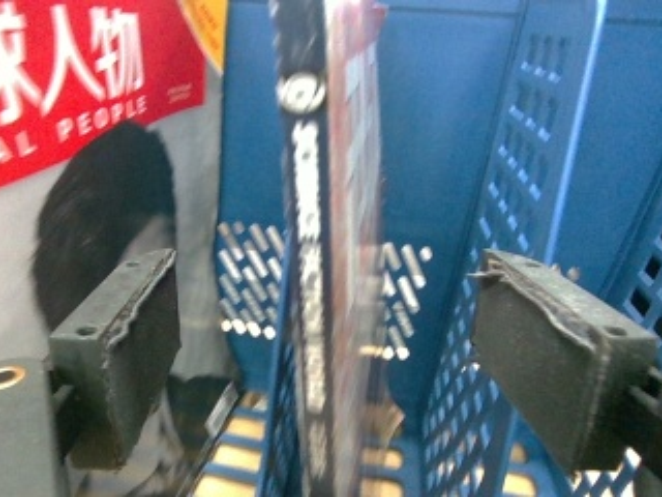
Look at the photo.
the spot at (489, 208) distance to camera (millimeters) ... 225
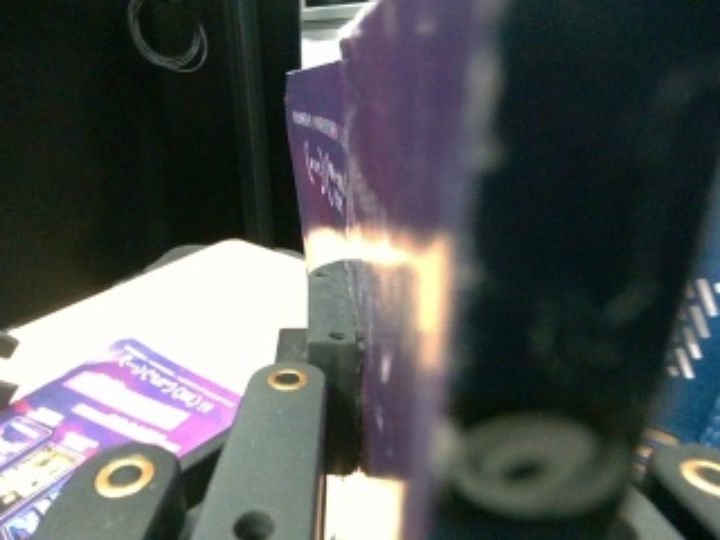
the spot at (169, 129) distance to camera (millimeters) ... 1593
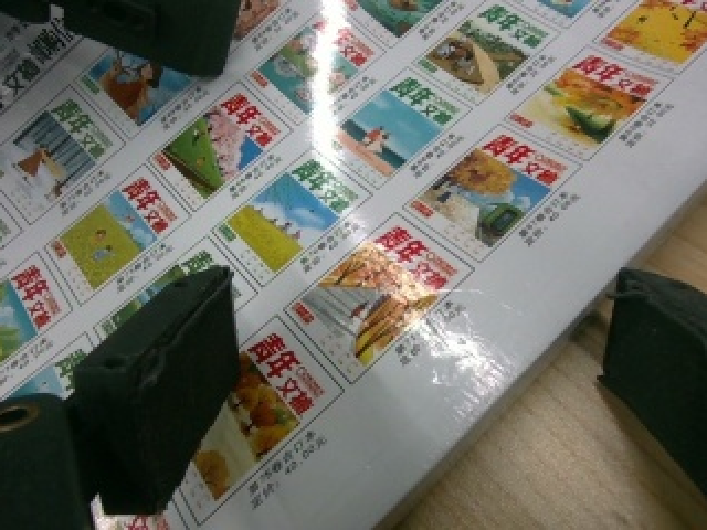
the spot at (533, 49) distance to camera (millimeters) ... 126
